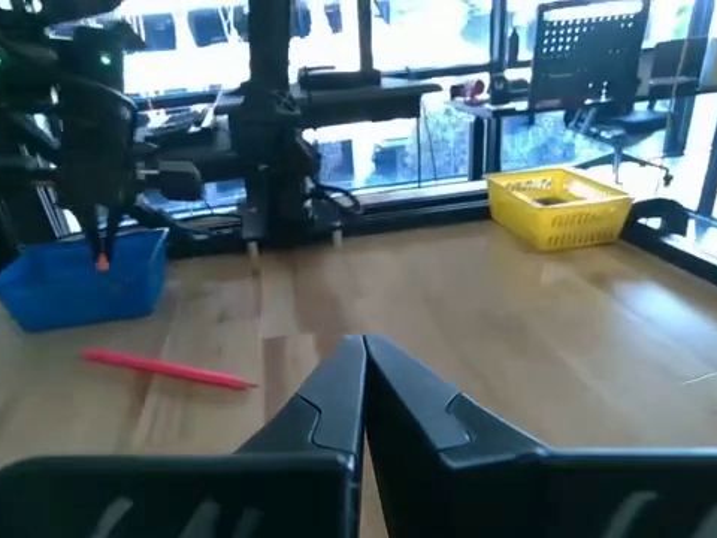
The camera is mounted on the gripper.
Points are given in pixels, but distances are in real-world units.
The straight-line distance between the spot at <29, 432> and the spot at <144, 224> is 0.305 m.
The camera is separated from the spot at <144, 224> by 0.570 m.
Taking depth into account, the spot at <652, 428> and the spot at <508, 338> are 0.118 m apart.
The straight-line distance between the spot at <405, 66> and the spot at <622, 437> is 3.448 m.
